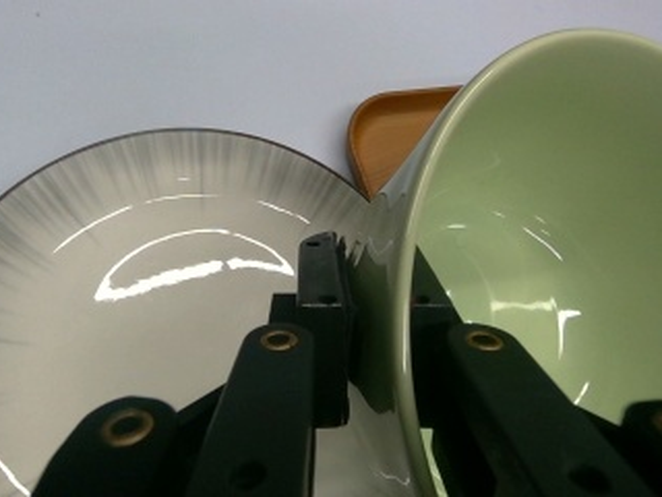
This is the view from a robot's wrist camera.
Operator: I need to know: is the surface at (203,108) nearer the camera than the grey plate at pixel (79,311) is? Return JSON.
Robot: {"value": false}
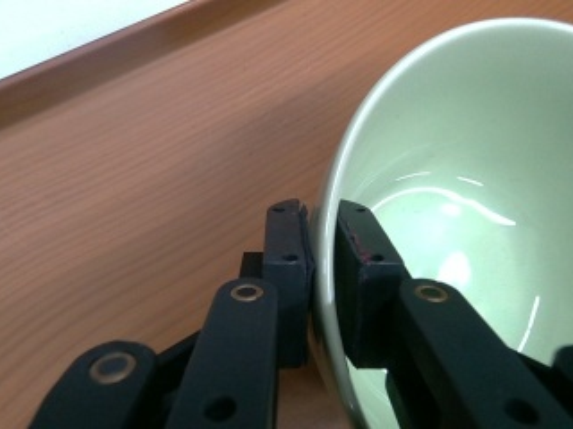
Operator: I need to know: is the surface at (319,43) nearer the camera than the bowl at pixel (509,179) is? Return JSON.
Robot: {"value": false}
